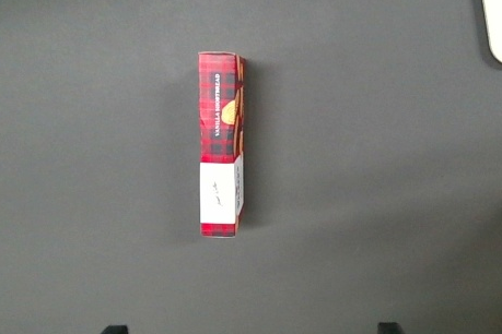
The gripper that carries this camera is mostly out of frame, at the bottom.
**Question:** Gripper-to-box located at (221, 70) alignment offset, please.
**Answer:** Shift it 2.0 in to the left and 5.2 in up.

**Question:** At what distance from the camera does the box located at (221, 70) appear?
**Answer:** Somewhere near 18.0 in.

